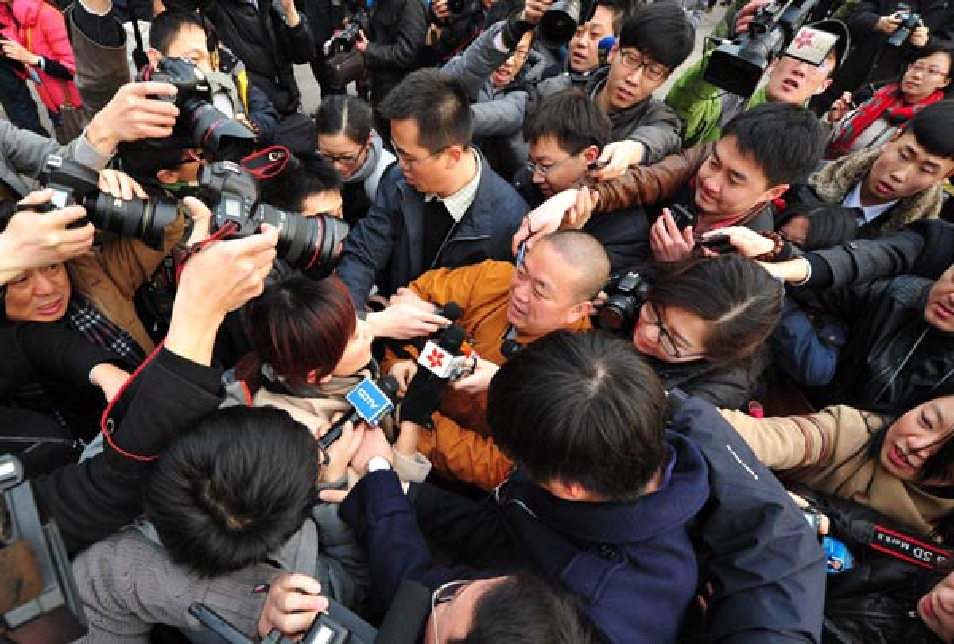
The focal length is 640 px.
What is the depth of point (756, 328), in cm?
114.3
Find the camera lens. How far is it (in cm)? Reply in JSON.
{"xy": [132, 217], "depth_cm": 100.1}
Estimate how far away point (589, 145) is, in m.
1.477
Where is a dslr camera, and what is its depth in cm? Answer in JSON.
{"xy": [255, 213], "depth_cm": 97.9}
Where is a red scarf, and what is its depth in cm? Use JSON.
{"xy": [875, 112], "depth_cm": 201.5}
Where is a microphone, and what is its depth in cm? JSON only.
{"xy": [433, 377], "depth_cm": 113.1}
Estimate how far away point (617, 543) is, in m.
0.816
